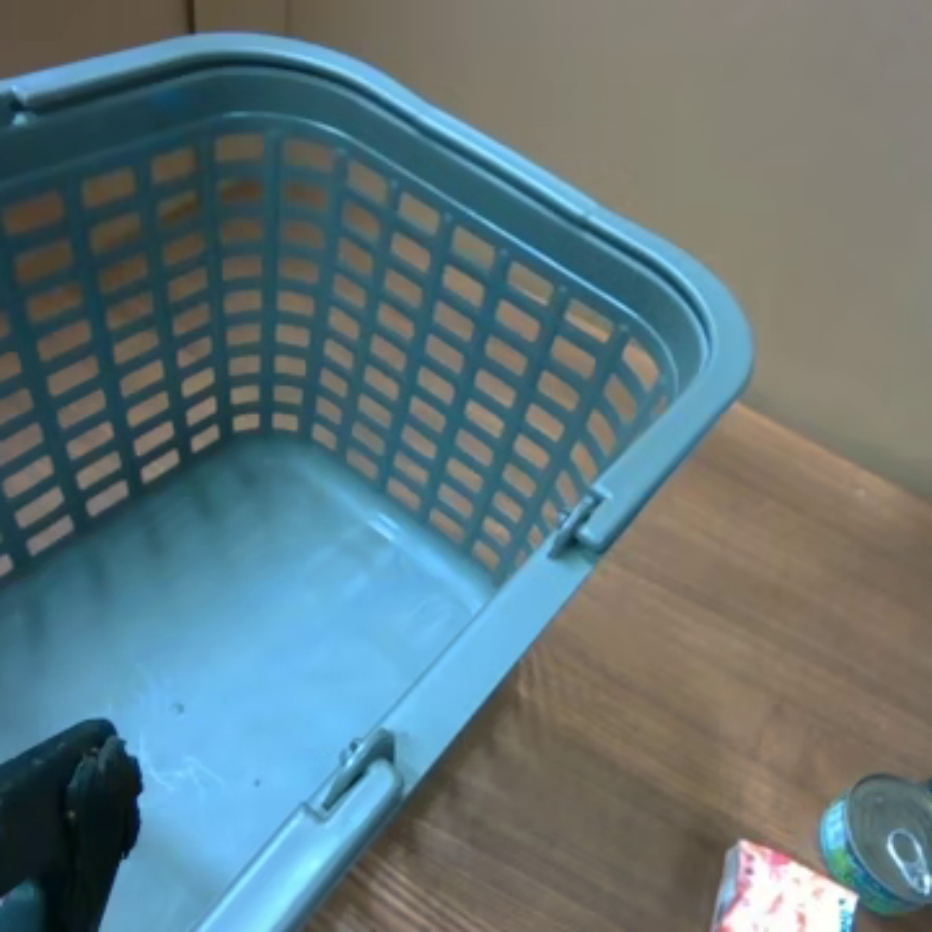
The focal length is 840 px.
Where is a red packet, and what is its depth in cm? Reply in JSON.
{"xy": [780, 897], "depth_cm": 44.7}
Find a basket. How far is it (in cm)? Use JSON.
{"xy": [229, 387], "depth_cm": 51.2}
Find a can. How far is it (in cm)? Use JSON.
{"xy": [891, 842], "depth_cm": 48.8}
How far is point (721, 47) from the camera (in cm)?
61.8
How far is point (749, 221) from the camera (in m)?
0.687
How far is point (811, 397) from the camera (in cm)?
76.0
